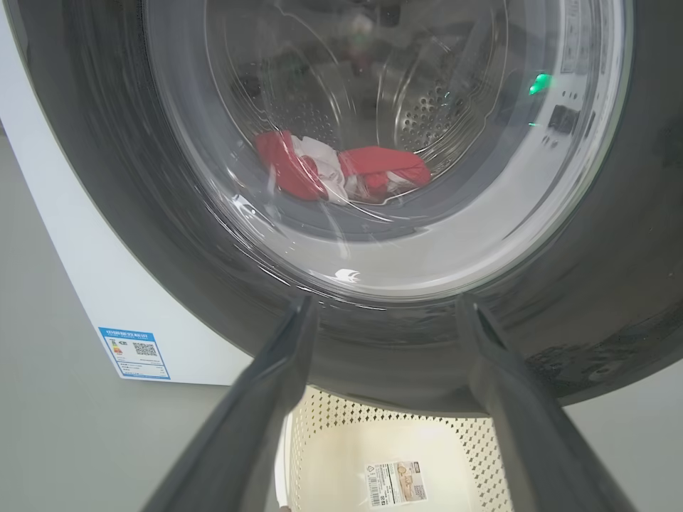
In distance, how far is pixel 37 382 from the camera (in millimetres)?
497

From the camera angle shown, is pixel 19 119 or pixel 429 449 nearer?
pixel 19 119

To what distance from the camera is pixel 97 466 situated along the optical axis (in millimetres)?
430

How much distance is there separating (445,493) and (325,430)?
0.635ft

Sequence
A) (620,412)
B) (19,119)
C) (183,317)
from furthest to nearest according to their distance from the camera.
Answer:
(620,412), (183,317), (19,119)

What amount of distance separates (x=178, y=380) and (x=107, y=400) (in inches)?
3.66

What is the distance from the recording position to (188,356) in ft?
1.55

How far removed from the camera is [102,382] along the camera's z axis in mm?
512

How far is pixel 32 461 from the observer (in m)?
0.42

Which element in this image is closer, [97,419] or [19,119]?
[19,119]

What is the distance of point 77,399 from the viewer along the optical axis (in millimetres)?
489

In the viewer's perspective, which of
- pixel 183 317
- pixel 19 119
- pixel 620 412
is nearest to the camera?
pixel 19 119

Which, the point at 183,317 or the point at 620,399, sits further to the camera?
the point at 620,399

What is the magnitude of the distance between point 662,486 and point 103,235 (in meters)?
0.91

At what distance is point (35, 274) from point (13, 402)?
24.1 centimetres

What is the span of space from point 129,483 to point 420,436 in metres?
0.39

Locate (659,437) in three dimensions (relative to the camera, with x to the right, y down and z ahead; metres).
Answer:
(0.629, 0.361, 0.580)

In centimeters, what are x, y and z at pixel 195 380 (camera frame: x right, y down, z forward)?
(-20.5, 17.6, 50.9)

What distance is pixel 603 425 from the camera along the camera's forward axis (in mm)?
585

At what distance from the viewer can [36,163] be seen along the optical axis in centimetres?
33.1

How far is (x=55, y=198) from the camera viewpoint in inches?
13.80

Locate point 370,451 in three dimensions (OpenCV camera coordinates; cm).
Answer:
(4.1, 28.8, 49.2)

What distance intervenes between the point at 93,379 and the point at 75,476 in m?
0.13
